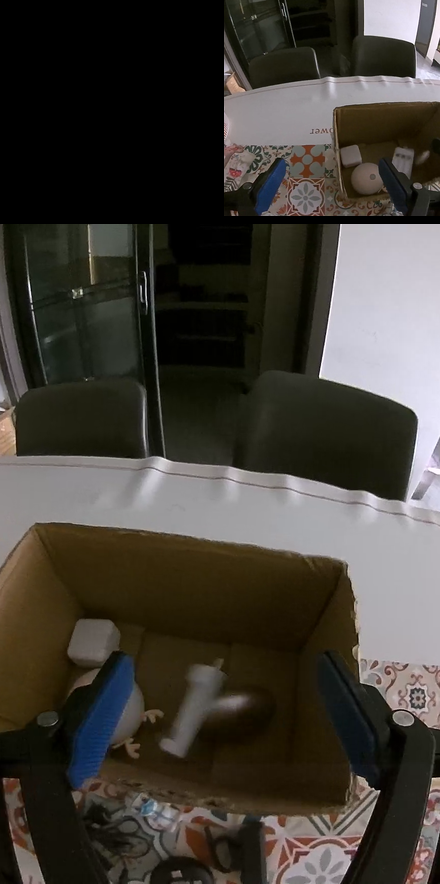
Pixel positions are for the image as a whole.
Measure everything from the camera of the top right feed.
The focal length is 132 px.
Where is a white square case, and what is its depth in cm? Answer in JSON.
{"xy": [350, 155], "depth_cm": 28.3}
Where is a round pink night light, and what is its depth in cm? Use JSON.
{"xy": [366, 181], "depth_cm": 24.0}
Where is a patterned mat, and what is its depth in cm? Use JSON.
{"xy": [308, 188], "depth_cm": 28.4}
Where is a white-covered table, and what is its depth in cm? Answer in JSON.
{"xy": [291, 106], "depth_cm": 44.5}
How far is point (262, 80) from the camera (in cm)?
56.6
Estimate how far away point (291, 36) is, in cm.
110.2
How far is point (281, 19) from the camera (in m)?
0.941
